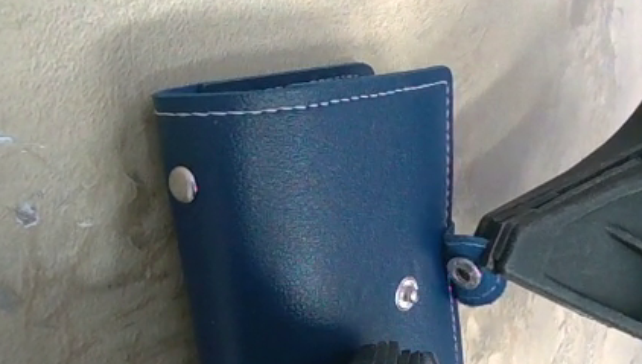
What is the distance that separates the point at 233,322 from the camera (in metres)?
0.128

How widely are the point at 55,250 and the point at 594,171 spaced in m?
0.137

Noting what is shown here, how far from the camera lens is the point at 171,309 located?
139mm

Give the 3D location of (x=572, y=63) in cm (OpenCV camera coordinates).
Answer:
(12.5, -6.0, 31.9)

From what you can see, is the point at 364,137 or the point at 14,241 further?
the point at 364,137

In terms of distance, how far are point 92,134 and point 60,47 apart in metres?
0.015

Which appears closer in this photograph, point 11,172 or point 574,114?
point 11,172

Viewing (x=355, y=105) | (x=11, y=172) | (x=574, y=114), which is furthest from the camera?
(x=574, y=114)

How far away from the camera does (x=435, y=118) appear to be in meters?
0.156

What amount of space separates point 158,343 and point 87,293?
0.020 metres

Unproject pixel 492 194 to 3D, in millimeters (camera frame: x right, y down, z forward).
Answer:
(68, 5, 255)

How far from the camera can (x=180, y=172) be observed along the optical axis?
4.81 inches

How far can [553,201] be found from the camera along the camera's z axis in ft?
0.545

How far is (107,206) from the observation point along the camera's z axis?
126 mm

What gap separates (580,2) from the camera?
1.045 ft

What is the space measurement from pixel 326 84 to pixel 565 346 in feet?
0.924

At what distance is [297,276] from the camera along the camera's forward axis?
13.1 cm

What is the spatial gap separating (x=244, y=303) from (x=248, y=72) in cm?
5.3

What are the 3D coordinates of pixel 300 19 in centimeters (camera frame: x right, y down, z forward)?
(-0.4, -3.8, 16.3)

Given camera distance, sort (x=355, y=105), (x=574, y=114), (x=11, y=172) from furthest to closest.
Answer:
(x=574, y=114) > (x=355, y=105) > (x=11, y=172)

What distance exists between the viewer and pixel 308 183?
130mm

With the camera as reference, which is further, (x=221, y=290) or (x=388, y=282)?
(x=388, y=282)

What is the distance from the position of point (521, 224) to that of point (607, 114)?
25.5 centimetres
